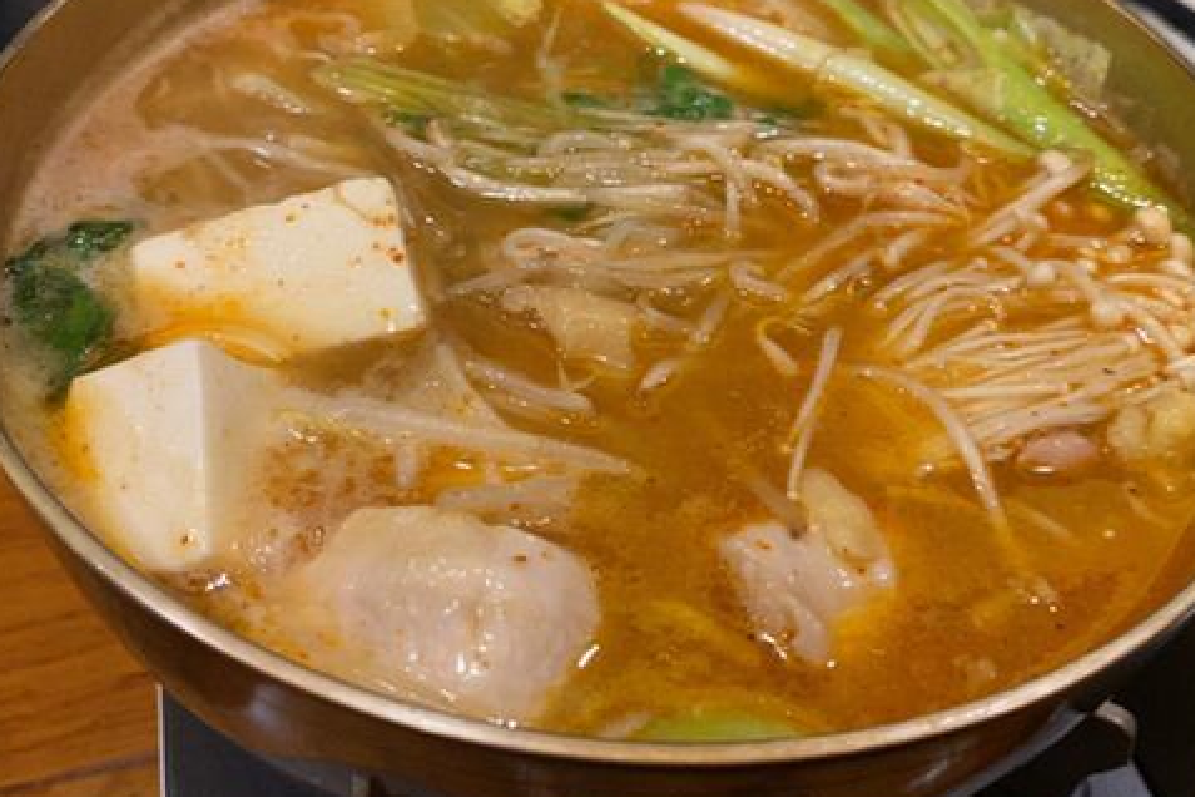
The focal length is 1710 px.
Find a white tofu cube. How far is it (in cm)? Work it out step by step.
Location: (289, 269)
Edge pixels: (134, 276), (409, 264)
Apparent span = sqrt((409 - 134)^2 + (276 - 264)^2) = 275 px
Real span: about 5.2 cm
Depth = focal length * real span / apparent span = 1710 * 5.2 / 275 = 32.3 cm
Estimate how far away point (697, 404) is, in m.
0.32
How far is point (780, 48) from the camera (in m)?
0.42
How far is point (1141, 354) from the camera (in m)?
0.34
